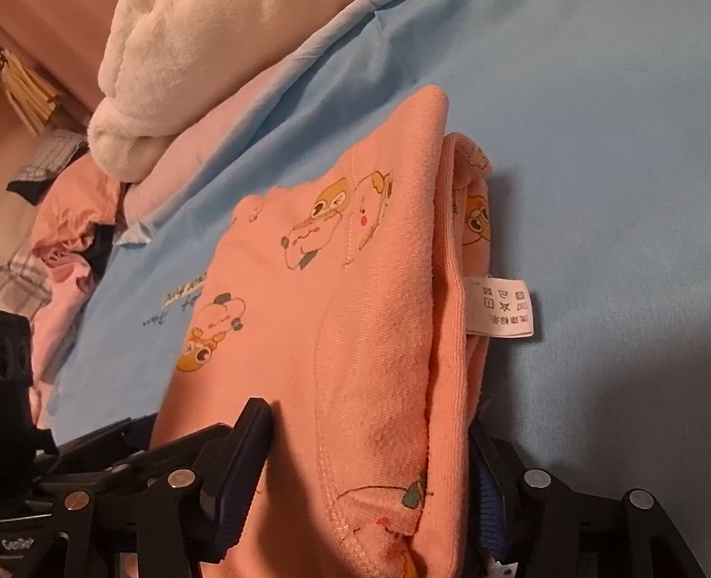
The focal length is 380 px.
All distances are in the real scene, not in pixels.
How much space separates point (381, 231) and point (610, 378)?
77 millimetres

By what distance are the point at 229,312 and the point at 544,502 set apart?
0.16 meters

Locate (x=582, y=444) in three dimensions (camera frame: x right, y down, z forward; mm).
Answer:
(61, 41, 82)

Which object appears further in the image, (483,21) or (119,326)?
(119,326)

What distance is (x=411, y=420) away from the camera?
83 mm

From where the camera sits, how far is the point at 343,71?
0.749ft

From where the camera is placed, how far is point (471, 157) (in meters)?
0.13

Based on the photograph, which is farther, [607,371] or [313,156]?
[313,156]

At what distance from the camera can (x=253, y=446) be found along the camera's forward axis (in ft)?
0.32

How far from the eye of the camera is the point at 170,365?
0.824 feet

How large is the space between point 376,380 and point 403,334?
0.041 feet

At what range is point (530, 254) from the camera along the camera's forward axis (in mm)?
124

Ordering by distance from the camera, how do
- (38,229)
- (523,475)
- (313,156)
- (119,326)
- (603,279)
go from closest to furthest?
(523,475) < (603,279) < (313,156) < (119,326) < (38,229)

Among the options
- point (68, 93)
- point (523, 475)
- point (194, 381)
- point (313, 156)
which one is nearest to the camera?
point (523, 475)

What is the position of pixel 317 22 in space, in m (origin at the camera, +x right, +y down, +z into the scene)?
(-0.036, -0.256, 0.294)

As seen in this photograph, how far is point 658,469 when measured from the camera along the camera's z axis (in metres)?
0.07

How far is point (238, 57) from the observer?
1.019ft

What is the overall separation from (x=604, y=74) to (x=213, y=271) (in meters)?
0.24

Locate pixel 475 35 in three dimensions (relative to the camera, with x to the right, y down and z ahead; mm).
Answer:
(74, -160, 189)

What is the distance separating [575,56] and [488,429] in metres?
0.19

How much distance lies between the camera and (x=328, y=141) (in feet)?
0.85

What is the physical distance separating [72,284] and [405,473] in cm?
68.1

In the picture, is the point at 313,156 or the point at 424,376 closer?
the point at 424,376
